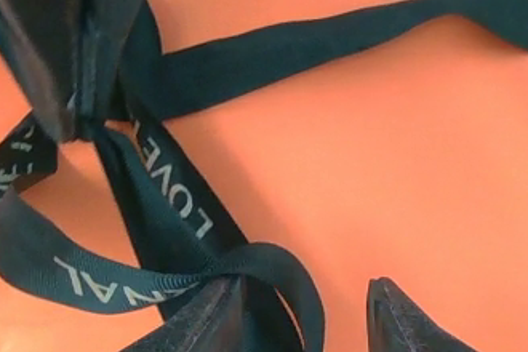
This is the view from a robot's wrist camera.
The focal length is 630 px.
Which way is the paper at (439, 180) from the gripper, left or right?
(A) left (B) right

(B)

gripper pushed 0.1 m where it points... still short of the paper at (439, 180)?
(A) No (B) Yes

(A)

